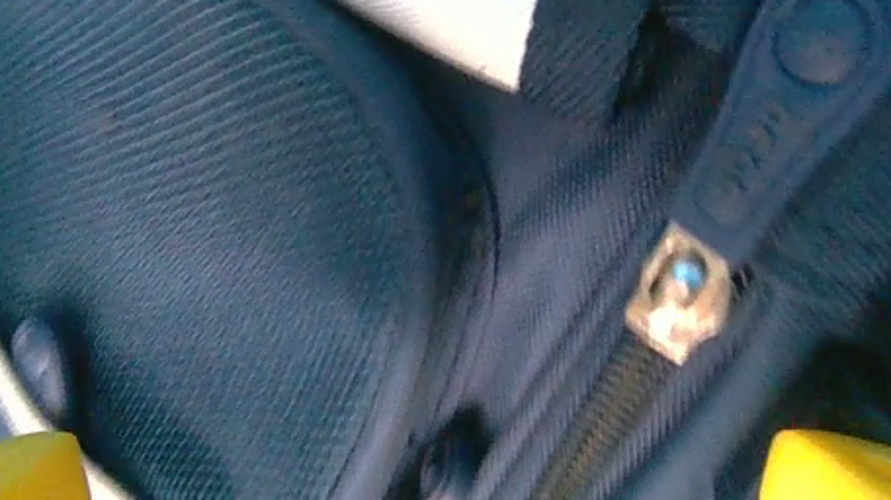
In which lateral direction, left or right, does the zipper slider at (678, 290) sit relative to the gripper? Right
